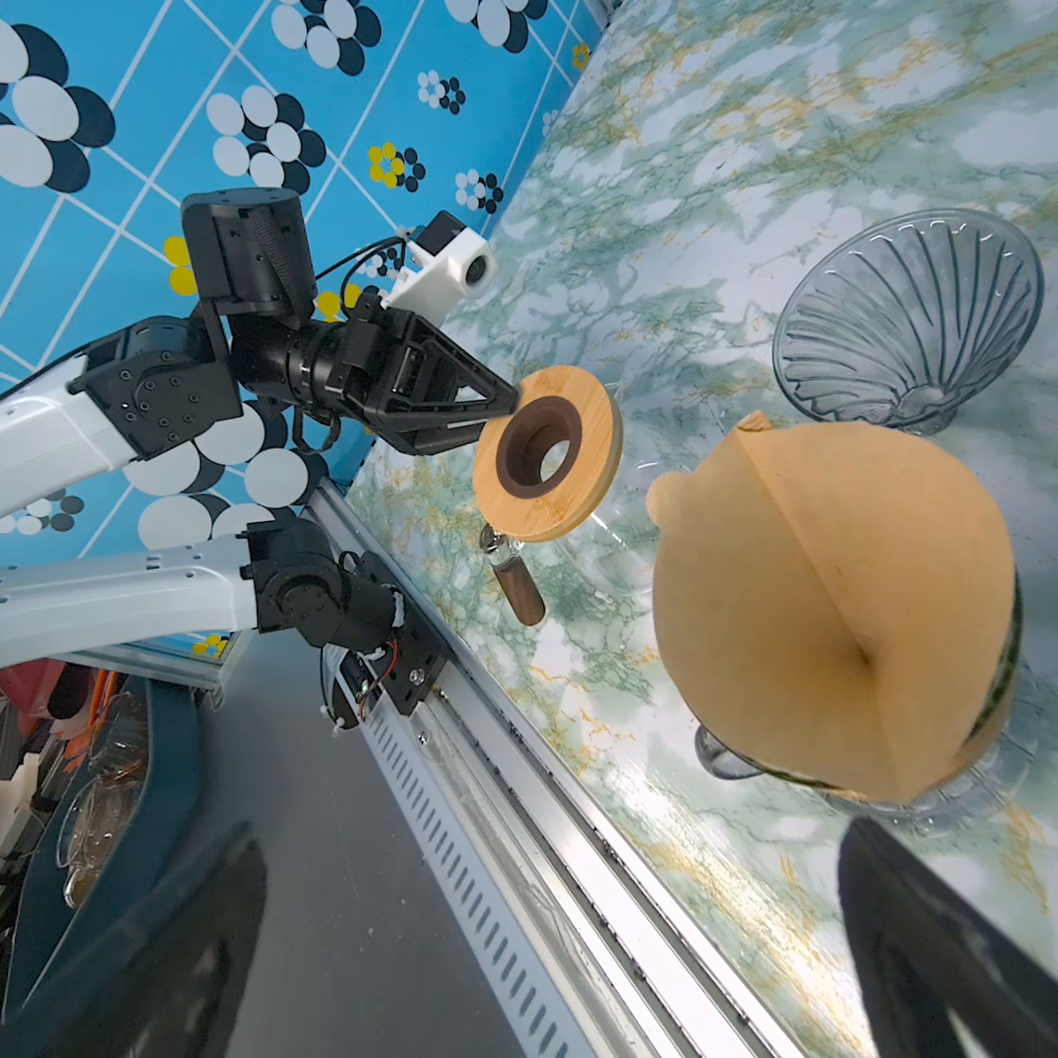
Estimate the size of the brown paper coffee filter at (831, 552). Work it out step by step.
True size: about 9.3 cm
Endpoints: (770, 768), (868, 425)
Size in the image = sqrt((868 - 770)^2 + (768 - 425)^2) = 357 px
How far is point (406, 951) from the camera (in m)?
0.430
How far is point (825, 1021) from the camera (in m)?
0.266
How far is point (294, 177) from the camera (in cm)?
68.0
